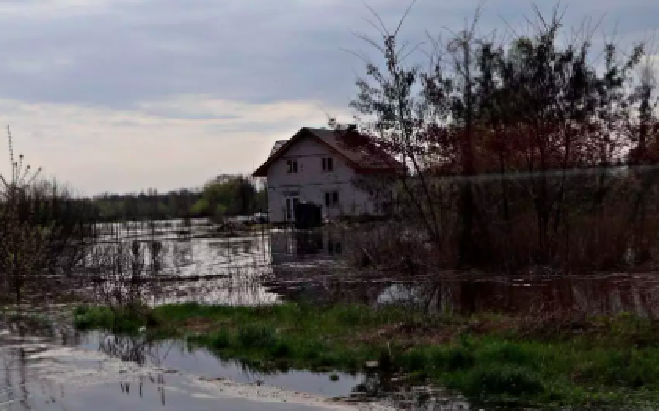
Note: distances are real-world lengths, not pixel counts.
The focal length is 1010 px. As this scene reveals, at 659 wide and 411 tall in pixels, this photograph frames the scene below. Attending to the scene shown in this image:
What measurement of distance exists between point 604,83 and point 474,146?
370 cm

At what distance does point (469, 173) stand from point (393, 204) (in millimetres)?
2594

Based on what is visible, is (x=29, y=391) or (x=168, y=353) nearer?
(x=29, y=391)

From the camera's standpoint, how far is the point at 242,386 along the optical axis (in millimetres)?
11422

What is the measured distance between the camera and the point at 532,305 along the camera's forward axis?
1624 cm

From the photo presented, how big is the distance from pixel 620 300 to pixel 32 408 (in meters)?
9.63

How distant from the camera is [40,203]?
29.8m

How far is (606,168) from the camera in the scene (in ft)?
79.8

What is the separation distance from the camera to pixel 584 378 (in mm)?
10245

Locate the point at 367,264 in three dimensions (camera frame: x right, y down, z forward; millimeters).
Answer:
(961, 1491, 25795)

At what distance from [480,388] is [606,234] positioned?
1305 cm

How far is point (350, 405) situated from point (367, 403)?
0.17 meters

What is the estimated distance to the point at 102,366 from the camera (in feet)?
43.3

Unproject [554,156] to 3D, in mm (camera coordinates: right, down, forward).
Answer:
(5241, -1162, 23926)

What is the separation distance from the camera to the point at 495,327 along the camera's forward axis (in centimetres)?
1310

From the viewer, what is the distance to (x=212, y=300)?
19589 millimetres

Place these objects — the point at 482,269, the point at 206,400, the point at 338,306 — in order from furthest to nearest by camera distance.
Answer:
1. the point at 482,269
2. the point at 338,306
3. the point at 206,400

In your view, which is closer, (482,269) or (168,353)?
(168,353)

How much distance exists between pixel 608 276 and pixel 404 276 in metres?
4.77

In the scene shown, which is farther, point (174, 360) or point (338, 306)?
point (338, 306)

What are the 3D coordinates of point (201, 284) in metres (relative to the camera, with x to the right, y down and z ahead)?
(-2.99, 1.85, 23.44)

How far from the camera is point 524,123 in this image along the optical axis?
24.3 meters

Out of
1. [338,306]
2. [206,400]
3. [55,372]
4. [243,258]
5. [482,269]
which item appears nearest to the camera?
[206,400]
